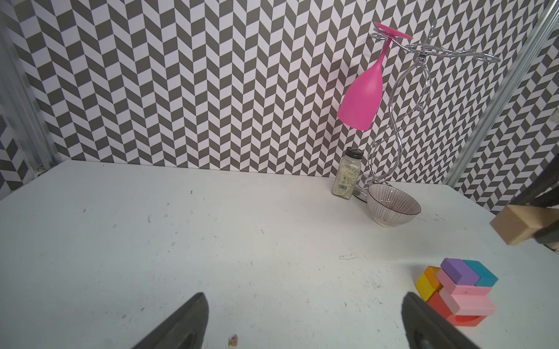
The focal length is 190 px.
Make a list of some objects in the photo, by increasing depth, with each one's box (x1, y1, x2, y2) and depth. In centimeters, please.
1. pink block: [439, 287, 496, 316], 25.0 cm
2. teal block: [464, 260, 498, 287], 25.4 cm
3. purple block: [441, 258, 480, 286], 25.5 cm
4. pink block: [436, 269, 492, 295], 26.5 cm
5. yellow block: [424, 266, 443, 291], 29.6 cm
6. yellow block: [415, 273, 437, 302], 30.1 cm
7. pink wine glass: [337, 22, 412, 131], 41.8 cm
8. glass jar: [332, 147, 363, 199], 46.9 cm
9. striped bowl: [367, 184, 421, 227], 47.3 cm

